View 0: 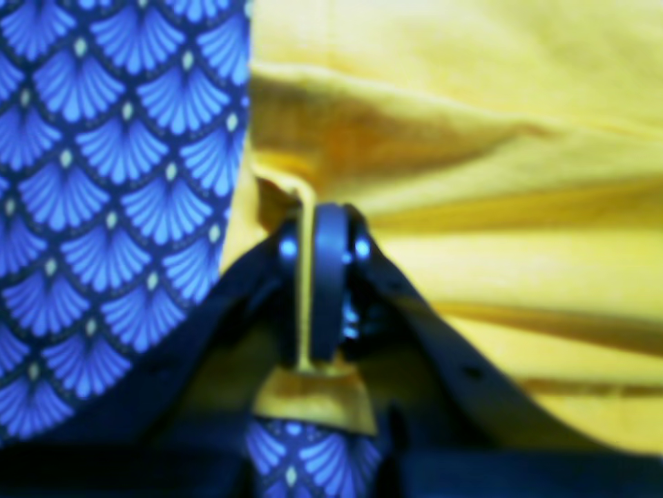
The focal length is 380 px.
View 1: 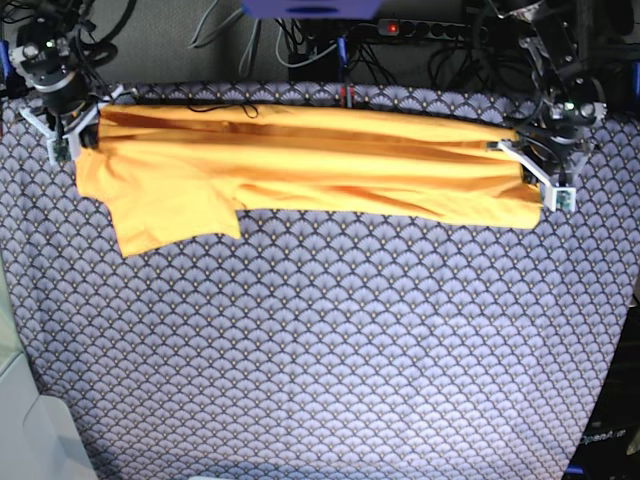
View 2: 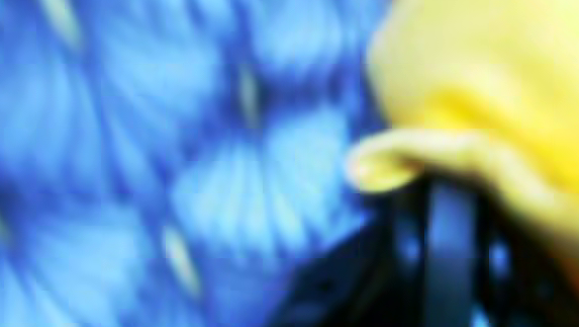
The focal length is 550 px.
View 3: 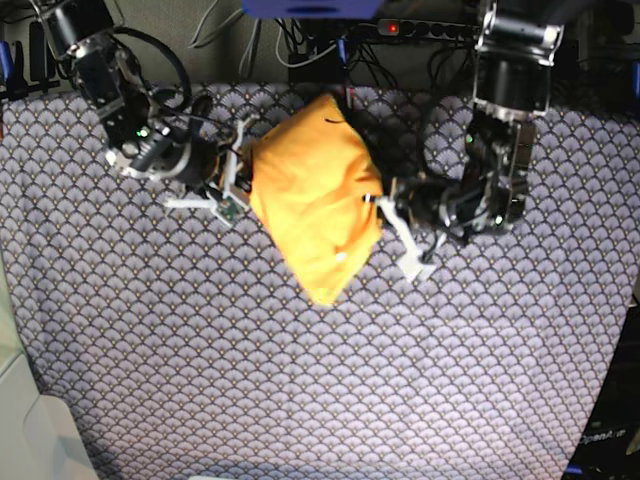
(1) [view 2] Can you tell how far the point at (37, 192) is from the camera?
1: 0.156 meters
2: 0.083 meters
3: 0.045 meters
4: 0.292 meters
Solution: 2
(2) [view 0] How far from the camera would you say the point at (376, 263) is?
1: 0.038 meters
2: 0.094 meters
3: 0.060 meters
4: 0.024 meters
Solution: 2
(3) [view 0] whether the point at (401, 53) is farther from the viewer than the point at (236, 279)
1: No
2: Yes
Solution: 2
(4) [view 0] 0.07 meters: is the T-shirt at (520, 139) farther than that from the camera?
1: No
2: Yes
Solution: 2
